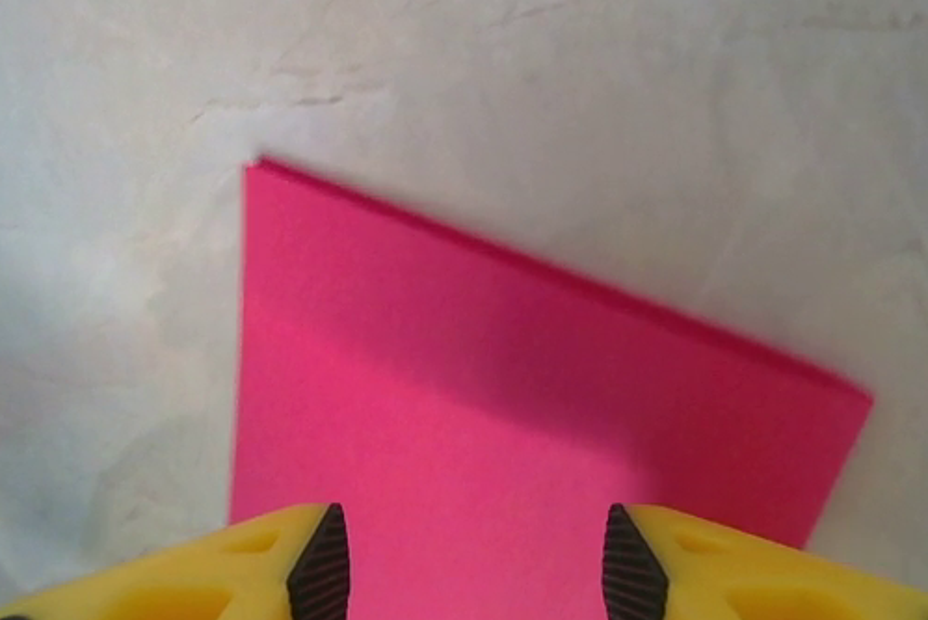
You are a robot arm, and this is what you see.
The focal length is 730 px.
Along the approach direction, how far must the gripper still advance to reach the pink paper sheet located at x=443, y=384? Reply in plain English.

1.0 inches forward.

Q: lateral offset of the pink paper sheet from the end effector's fingertips. Reply in plain English.

0.2 inches to the left, roughly.

